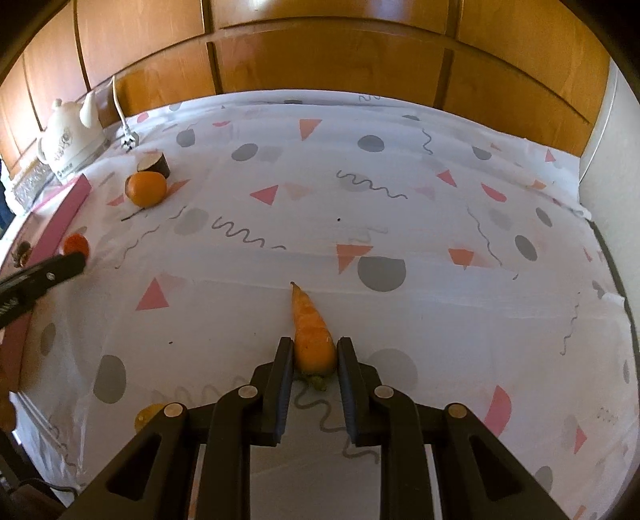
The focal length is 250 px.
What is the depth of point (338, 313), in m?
0.14
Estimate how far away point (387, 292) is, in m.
0.14
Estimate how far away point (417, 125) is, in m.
0.28
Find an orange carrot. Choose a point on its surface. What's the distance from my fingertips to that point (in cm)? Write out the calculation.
Where the fingertips would meet: at (316, 346), depth ~ 12.9 cm
Orange carrot: at (314, 349), depth ~ 11.1 cm
Ahead = object depth - fingertip depth = 11.1 - 12.9 = -1.8 cm
Right of the fingertips ~ -0.1 cm
Down from the fingertips ~ -0.4 cm
Total distance = sqrt(ahead**2 + right**2 + down**2) = sqrt((-1.8)**2 + (-0.1)**2 + (-0.4)**2) = 1.8 cm
